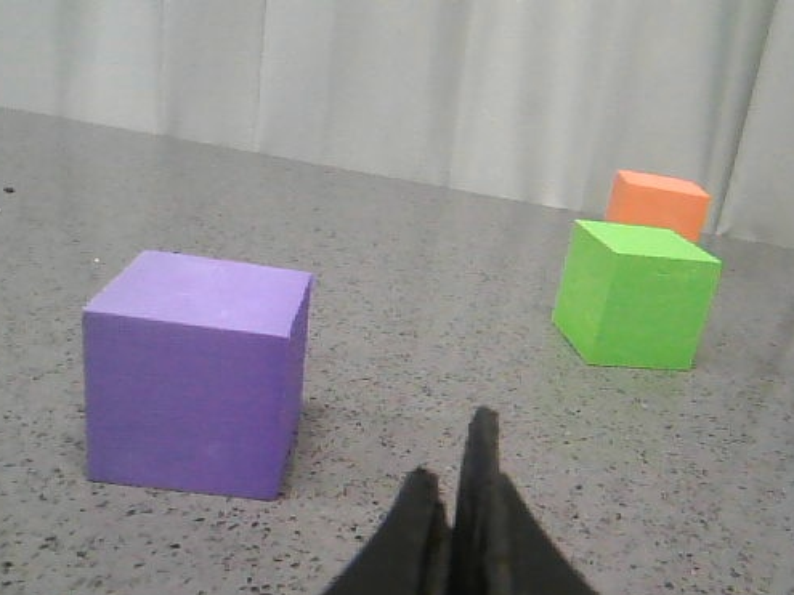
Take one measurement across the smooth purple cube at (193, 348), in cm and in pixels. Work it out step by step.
Actual size ≈ 8.3 cm
Edge pixels: (178, 489), (203, 256)
Apparent size = √((203 - 178)² + (489 - 256)²) = 234 px
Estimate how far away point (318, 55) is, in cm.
71.5
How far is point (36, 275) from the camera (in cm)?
39.7
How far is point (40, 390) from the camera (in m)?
0.299
